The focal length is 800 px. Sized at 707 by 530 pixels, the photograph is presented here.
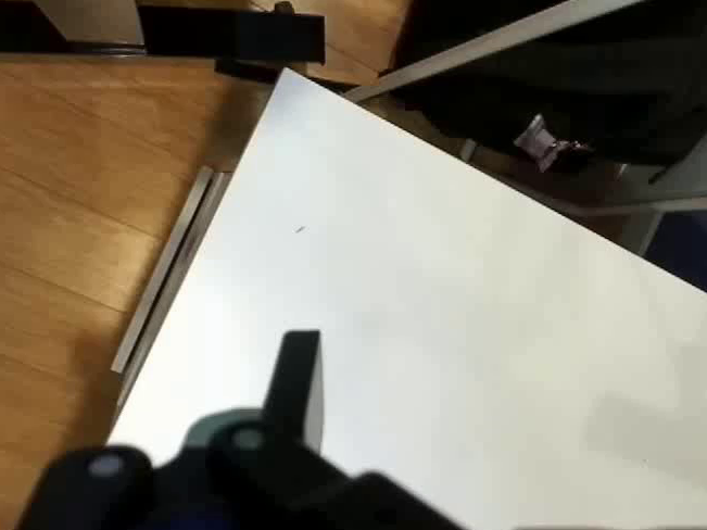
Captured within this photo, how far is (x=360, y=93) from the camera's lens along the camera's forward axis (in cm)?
111.9

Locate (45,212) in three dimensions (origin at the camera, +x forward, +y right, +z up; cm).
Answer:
(129.9, -49.3, 8.4)

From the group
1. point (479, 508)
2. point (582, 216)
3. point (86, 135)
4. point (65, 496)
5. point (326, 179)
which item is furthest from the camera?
point (582, 216)

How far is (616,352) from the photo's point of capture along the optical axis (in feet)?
2.278

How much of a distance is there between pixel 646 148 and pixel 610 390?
0.563 metres

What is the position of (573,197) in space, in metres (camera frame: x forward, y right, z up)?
(1.450, 0.405, 0.125)

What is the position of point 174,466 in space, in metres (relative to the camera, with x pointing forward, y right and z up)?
(0.119, -0.026, -0.030)

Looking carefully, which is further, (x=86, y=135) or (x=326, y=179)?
(x=86, y=135)

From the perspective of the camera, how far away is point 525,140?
45.81 inches

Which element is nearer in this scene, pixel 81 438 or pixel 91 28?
pixel 91 28

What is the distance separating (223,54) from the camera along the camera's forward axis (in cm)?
123.8

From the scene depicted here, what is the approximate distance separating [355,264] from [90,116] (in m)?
0.819

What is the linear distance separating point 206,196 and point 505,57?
487mm

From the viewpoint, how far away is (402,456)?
0.663 m

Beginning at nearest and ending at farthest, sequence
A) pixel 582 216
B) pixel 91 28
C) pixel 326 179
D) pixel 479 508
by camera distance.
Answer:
pixel 326 179 < pixel 479 508 < pixel 91 28 < pixel 582 216

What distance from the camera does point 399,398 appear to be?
657 mm

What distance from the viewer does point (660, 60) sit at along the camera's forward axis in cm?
98.0

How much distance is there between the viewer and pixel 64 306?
1324 mm

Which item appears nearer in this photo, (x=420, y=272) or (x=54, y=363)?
(x=420, y=272)

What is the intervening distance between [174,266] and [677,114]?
75.9cm

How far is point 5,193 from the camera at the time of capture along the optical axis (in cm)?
128.4

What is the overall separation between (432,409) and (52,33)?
86.5 cm

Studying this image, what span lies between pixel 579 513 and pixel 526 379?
0.136 m
